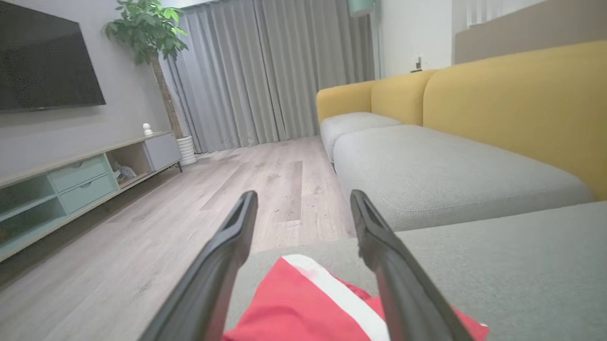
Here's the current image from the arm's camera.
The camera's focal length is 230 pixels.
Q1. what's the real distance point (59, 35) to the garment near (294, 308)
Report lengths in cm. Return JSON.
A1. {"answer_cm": 270.0}

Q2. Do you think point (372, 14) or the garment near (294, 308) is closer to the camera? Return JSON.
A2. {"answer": "garment near (294, 308)"}

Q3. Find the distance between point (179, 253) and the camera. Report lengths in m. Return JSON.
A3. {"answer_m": 1.162}

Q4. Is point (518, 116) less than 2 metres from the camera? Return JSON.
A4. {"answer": true}

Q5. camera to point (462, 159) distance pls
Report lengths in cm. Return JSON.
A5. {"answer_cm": 74.8}

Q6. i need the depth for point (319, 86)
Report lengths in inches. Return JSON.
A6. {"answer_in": 134.8}

